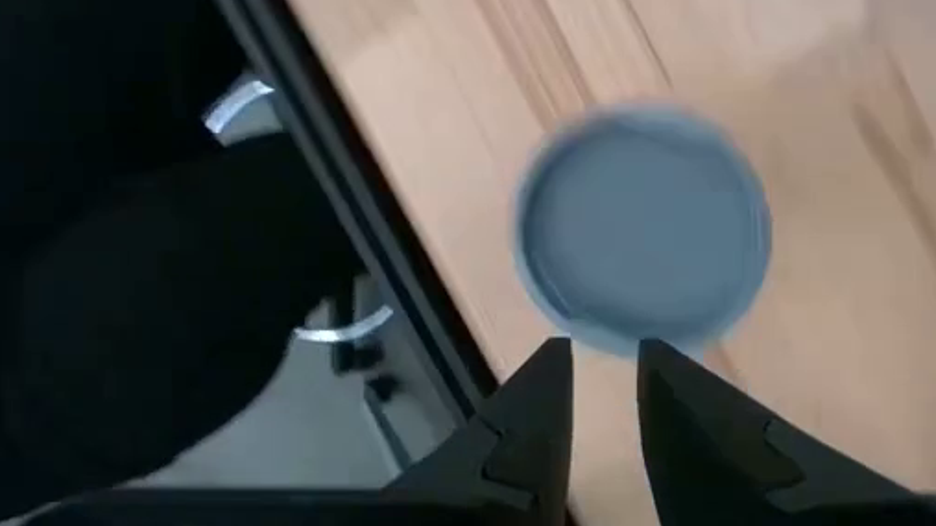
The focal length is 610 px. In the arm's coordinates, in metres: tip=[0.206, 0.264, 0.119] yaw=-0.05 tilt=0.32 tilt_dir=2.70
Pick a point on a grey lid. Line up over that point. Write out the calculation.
Grey lid: at (643, 211)
Spot straight below the gripper: (654, 285)
Offset right in the image ~ -0.004 m
Offset up in the image ~ 0.020 m
Image right, in the arm's axes = (cos(yaw), sin(yaw)) = (cos(-0.05), sin(-0.05)) = (0.999, -0.050)
Image up, in the arm's axes = (-sin(yaw), cos(yaw)) = (0.050, 0.999)
Move = offset right * image right + offset up * image up = -0.004 * (0.999, -0.050) + 0.020 * (0.050, 0.999) = (-0.003, 0.020) m
Target = tip + move = (0.206, 0.264) + (-0.003, 0.020) = (0.203, 0.284) m
Distance to move = sqrt((-0.003)**2 + 0.020**2) = 0.02022 m
Lined up before moving (within 0.02 m)? 0.02022 >= 0.02, so no
